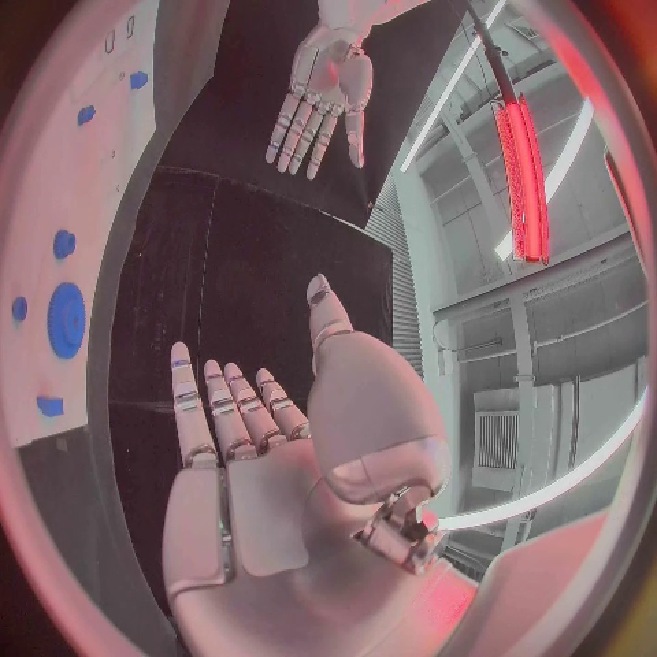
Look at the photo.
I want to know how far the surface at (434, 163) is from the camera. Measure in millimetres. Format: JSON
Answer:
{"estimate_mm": 2004}
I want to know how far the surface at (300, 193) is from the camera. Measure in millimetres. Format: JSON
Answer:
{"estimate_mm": 815}
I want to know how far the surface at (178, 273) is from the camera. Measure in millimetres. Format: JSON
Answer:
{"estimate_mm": 603}
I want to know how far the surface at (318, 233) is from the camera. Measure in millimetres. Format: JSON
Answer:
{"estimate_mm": 894}
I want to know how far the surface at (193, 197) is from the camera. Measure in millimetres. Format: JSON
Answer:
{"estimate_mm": 608}
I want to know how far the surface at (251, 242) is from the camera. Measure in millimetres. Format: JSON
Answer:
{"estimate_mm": 743}
